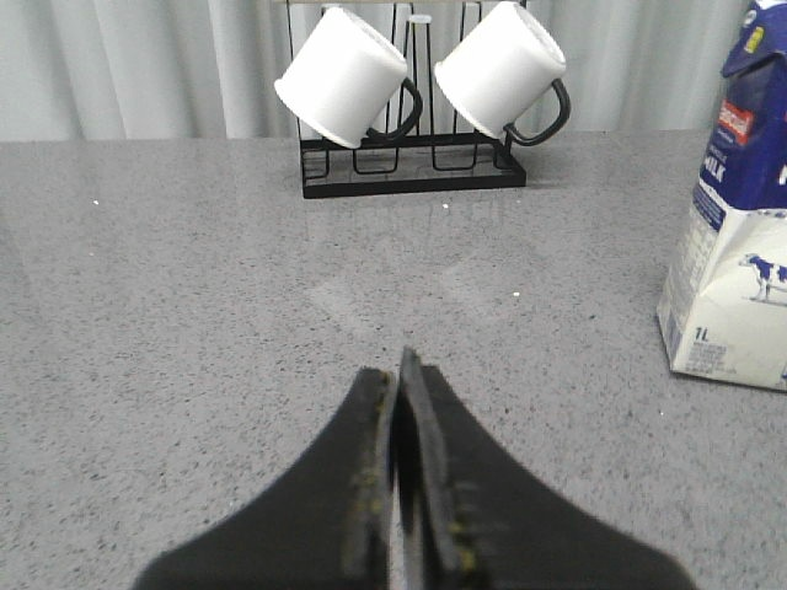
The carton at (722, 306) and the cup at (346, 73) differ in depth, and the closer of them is the carton.
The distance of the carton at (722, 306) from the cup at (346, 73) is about 32.5 cm.
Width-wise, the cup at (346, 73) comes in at 12.2 cm.
